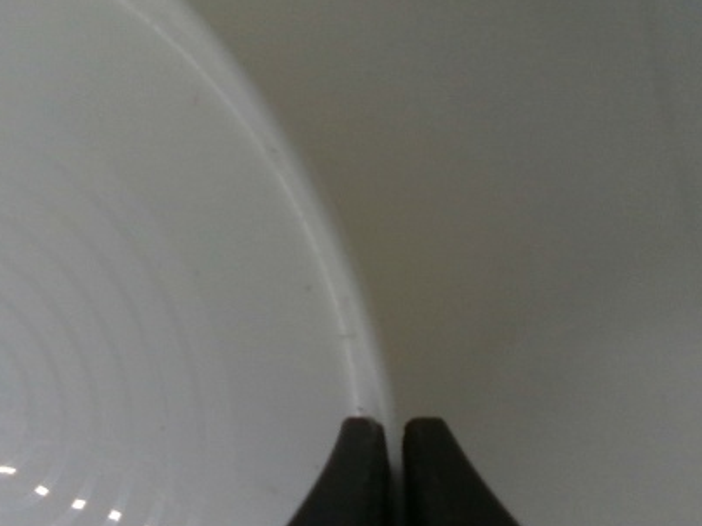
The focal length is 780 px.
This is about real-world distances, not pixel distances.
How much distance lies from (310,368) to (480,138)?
53 millimetres

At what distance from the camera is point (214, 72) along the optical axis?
0.151m

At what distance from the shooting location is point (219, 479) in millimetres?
161

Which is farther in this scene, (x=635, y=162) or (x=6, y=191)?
(x=6, y=191)

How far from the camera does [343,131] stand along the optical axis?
0.143 meters

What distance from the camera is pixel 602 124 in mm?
129

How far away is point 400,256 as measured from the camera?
0.144 m

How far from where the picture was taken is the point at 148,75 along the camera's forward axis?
0.155 meters

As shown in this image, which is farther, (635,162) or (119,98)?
(119,98)

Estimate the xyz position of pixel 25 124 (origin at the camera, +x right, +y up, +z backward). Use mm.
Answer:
(-69, 29, -167)

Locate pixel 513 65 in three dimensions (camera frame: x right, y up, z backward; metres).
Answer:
(0.027, 0.033, -0.132)

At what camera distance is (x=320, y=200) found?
0.148m

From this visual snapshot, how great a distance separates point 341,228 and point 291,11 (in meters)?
0.040

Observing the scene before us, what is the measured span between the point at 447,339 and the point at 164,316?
0.197ft

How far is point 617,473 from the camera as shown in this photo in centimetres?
13.8

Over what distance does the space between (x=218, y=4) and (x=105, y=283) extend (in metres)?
0.063

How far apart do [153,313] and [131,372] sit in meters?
0.015

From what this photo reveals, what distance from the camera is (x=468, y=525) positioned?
0.085 meters

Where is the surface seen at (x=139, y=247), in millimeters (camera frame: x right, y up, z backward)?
(-44, 3, -163)

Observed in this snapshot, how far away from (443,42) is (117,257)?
0.264ft
